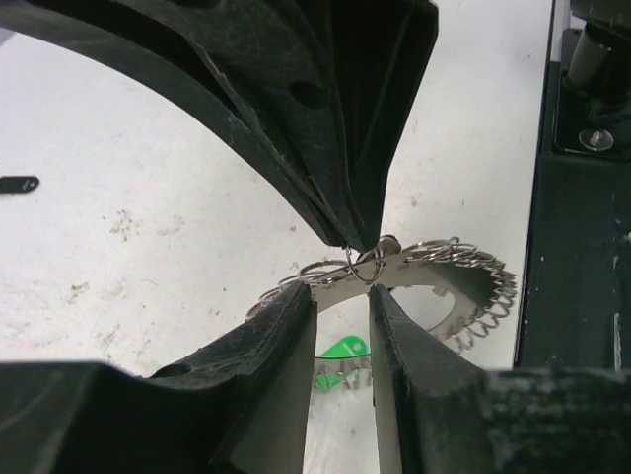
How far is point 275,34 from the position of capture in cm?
6.7

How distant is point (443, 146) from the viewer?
0.404 meters

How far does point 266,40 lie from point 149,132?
1.465 feet

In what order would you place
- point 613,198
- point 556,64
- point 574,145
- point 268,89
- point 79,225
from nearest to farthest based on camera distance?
1. point 268,89
2. point 613,198
3. point 574,145
4. point 79,225
5. point 556,64

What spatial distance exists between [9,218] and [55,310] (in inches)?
5.08

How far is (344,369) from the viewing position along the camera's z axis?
301 mm

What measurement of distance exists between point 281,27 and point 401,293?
28.3 cm

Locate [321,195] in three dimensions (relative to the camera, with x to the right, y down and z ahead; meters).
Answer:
(0.002, -0.012, 0.122)

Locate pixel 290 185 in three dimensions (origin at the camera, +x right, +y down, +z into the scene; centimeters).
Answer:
(-0.7, -1.5, 12.2)

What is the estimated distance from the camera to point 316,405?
0.958 ft

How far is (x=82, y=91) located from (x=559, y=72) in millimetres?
547

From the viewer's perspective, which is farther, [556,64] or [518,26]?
[518,26]

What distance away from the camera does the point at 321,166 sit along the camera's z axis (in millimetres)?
110

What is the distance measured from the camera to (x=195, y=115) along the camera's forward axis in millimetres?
108

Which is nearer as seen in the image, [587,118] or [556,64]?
[587,118]

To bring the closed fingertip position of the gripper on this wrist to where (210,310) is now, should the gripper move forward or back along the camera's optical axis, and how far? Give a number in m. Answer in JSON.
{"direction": "forward", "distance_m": 0.196}

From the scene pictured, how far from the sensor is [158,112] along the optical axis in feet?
1.616

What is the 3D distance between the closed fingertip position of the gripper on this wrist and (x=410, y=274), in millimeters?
32

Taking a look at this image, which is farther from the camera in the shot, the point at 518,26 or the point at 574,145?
the point at 518,26

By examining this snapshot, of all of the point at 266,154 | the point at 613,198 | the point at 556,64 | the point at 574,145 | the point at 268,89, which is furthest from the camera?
the point at 556,64

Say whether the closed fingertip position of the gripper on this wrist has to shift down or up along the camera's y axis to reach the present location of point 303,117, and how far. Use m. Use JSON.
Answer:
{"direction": "up", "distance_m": 0.045}

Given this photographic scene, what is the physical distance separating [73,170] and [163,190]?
10.8 centimetres

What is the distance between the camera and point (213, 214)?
0.399 metres

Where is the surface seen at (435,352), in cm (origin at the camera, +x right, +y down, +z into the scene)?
(2.4, 2.3, 8.3)

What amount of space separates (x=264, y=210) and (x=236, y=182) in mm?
48

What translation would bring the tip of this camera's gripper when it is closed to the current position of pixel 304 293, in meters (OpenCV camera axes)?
(-0.012, -0.002, -0.018)

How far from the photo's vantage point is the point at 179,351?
33.0cm
